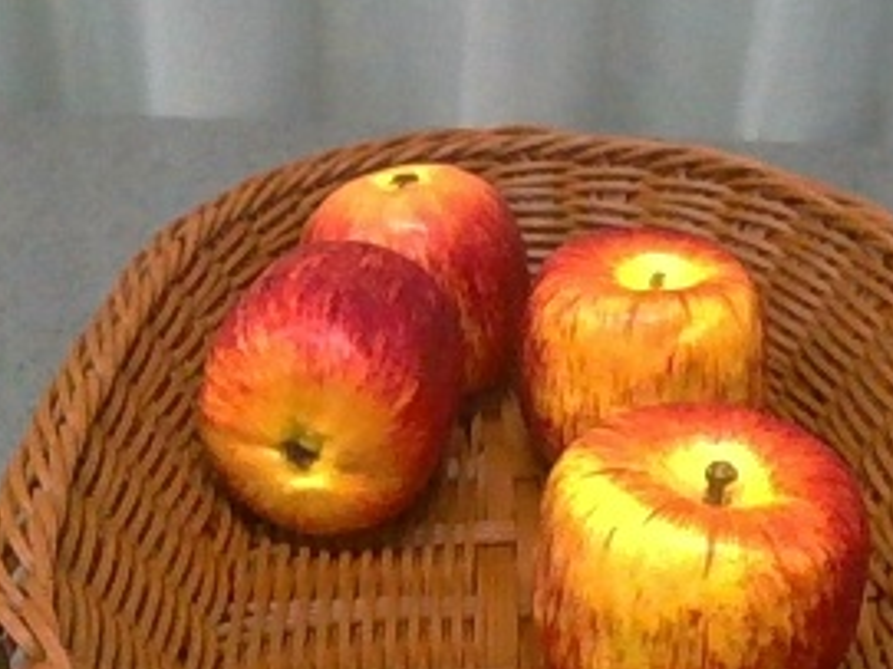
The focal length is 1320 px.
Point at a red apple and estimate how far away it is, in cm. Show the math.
Pixel: (644, 311)
Edges: (522, 360), (756, 292)
Apparent span = √((756 − 522)² + (360 − 292)²) = 244 px
Actual span ≈ 6.3 cm
Distance from the camera = focal length × actual span ÷ apparent span = 1320 × 6.3 ÷ 244 = 34.1 cm
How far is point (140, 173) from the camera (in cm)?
61.1
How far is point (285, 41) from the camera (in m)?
0.679
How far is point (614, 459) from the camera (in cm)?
27.2
